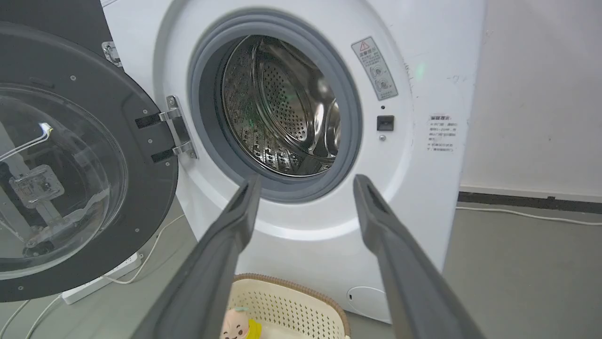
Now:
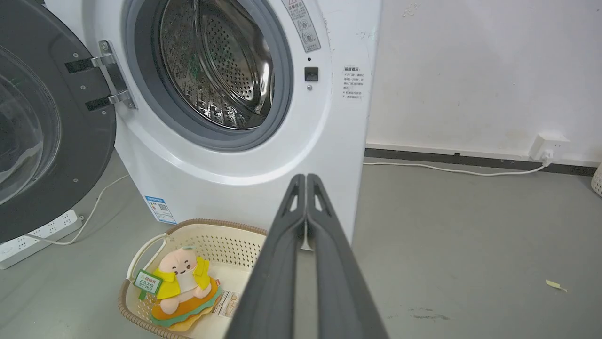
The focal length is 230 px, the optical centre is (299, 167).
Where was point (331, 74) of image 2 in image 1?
[413, 124]
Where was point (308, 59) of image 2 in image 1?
[382, 107]
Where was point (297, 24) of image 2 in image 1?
[370, 70]
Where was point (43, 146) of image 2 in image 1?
[110, 195]
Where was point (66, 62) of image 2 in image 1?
[136, 119]
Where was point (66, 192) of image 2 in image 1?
[127, 241]
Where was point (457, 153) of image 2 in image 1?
[551, 197]
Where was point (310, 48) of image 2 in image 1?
[385, 95]
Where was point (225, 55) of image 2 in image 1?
[280, 99]
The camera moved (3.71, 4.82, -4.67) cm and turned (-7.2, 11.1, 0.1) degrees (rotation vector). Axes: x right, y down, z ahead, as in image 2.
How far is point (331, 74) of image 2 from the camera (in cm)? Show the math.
Match in image 1: (413, 124)
Lens distortion: small
With the camera's turn undone = (413, 124) rotated by (7.2, -11.1, -0.1) degrees = (364, 97)
Shift in x = 364 - 331 = 33 px
Pixels from centre = 364 - 299 = 65 px
Depth = (focal length * move right - pixels from centre * move ahead) / shift = (230 * 3.71 - 65 * (-4.67)) / 33 = (853.3 - (-303.55)) / 33 = 1156.85 / 33 = 35.1 cm
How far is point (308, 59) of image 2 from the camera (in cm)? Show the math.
Match in image 1: (382, 107)
Lens distortion: small
With the camera's turn undone = (382, 107) rotated by (7.2, -11.1, -0.1) degrees = (337, 79)
Shift in x = 337 - 308 = 29 px
Pixels from centre = 337 - 299 = 38 px
Depth = (focal length * move right - pixels from centre * move ahead) / shift = (230 * 3.71 - 38 * (-4.67)) / 29 = (853.3 - (-177.46)) / 29 = 1030.76 / 29 = 35.5 cm
